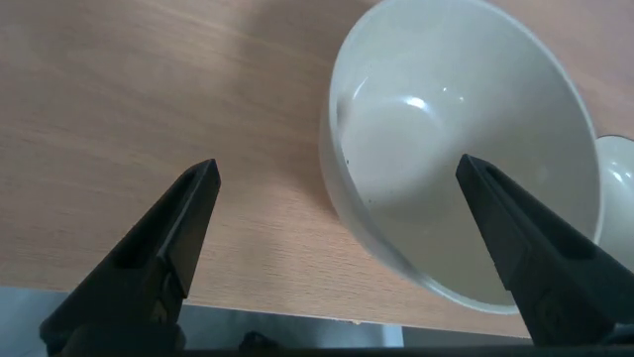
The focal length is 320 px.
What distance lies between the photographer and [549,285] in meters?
0.08

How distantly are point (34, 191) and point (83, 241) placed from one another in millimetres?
25

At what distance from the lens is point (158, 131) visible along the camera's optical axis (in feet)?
0.46

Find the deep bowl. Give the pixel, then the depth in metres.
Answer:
(421, 164), 0.187 metres

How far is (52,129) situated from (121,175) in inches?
1.22

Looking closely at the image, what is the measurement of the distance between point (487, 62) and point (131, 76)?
17.5 centimetres

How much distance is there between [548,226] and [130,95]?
0.529ft

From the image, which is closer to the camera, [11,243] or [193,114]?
[11,243]

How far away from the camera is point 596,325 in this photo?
0.210 ft

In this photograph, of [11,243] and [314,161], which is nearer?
[11,243]

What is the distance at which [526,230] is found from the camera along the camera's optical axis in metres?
0.09

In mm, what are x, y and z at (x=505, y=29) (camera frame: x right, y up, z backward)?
(93, 75, -157)

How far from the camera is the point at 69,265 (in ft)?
0.39

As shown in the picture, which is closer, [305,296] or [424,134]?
[305,296]

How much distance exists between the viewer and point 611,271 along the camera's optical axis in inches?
2.83

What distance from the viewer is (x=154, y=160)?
0.14 metres

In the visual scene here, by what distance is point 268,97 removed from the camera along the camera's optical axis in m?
0.16

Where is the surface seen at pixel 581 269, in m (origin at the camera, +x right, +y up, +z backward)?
(0.060, -0.020, -0.072)
